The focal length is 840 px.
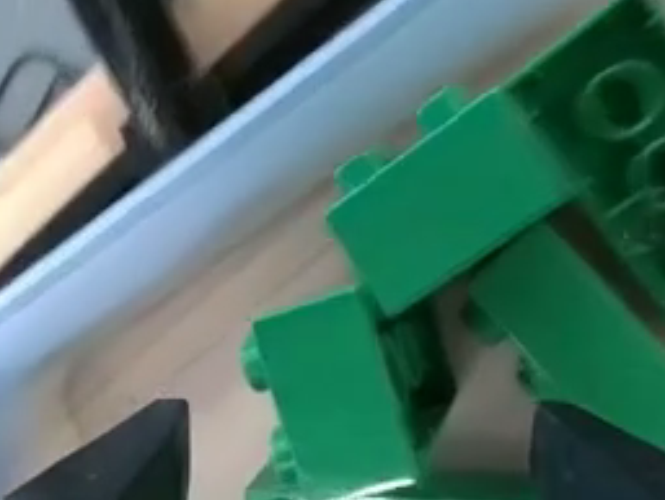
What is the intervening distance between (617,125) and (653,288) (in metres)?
0.03

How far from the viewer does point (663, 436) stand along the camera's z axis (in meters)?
0.15

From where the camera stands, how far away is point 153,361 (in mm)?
206

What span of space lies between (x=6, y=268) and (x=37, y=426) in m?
0.04

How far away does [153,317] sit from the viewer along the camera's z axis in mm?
205

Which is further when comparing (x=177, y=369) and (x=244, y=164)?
(x=177, y=369)

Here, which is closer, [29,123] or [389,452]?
[389,452]

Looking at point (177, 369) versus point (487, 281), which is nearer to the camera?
point (487, 281)

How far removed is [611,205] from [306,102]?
64 millimetres

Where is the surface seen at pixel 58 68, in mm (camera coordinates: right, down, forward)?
(-381, -249, 1158)

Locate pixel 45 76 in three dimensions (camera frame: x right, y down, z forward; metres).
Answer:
(-0.401, -0.240, 1.163)

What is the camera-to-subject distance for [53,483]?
0.254 feet

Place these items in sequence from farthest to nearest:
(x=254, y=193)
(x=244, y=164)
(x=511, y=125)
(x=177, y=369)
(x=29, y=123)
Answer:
(x=29, y=123)
(x=177, y=369)
(x=254, y=193)
(x=244, y=164)
(x=511, y=125)

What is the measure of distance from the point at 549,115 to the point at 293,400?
0.243ft

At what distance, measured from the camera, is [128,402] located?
20.8cm

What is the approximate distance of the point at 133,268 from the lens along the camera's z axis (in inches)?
6.81

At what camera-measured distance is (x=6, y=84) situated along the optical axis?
118.0 centimetres

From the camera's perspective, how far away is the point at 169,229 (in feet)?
0.53

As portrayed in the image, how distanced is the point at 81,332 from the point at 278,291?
49mm

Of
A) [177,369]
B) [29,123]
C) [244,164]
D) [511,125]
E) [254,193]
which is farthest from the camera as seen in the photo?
[29,123]

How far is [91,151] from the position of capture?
0.680 ft

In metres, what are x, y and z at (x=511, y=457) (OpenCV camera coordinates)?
(0.039, 0.046, 0.186)
